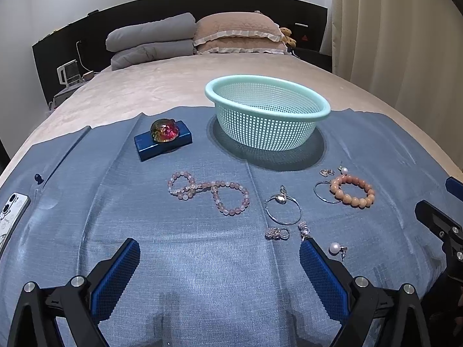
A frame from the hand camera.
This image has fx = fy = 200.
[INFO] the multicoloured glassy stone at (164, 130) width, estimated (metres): 0.044
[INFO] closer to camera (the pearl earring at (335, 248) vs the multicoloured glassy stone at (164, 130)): pearl earring
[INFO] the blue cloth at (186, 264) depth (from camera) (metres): 0.177
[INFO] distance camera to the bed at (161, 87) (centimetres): 55.9
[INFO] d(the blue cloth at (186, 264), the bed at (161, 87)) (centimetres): 56.3
